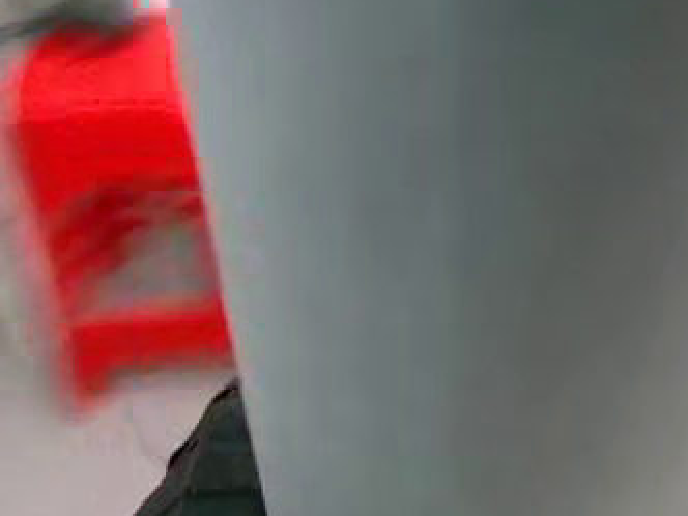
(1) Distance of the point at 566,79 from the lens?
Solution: approximately 3.9 centimetres
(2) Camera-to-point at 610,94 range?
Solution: approximately 3.9 centimetres
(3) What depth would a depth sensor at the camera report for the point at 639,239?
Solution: approximately 4.2 centimetres
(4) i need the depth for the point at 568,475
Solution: approximately 5.0 centimetres
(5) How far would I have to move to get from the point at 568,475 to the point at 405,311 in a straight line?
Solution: approximately 1.4 centimetres
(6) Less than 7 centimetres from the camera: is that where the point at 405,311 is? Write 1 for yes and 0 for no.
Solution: 1
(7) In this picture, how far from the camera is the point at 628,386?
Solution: approximately 4.6 centimetres
